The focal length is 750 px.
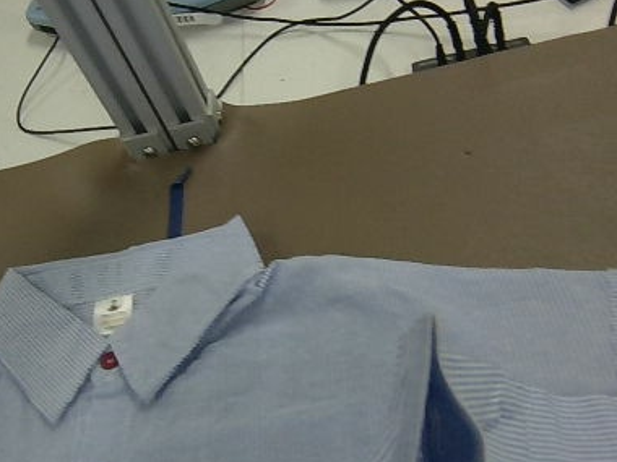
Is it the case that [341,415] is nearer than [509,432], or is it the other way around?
[509,432]

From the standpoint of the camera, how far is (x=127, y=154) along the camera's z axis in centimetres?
52.0

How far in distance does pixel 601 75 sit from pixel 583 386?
0.660 ft

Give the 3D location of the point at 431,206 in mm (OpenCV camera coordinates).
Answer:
(69, -14, 433)

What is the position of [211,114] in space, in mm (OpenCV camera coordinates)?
(-63, -77, 489)

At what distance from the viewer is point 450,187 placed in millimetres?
439

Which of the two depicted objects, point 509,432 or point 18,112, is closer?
point 509,432

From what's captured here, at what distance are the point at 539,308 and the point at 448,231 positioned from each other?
0.066 metres

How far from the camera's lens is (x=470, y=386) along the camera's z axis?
0.360m

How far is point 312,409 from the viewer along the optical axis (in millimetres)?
376

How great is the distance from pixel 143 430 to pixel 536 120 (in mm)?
283

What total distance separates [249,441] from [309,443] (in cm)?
3.1

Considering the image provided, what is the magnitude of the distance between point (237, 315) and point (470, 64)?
223mm

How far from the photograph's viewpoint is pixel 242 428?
377 millimetres

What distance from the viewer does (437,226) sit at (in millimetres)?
424

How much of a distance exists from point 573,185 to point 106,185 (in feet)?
0.972

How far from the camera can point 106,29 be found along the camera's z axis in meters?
0.428

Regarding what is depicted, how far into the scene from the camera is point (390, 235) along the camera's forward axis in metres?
0.429

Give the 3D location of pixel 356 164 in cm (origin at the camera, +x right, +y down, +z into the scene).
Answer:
(2.9, -4.1, 46.7)

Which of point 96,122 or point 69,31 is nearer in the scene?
point 69,31

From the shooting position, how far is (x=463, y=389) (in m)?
0.360

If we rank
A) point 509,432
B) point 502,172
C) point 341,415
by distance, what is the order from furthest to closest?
point 502,172, point 341,415, point 509,432

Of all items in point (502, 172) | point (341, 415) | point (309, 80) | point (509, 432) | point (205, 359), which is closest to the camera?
point (509, 432)
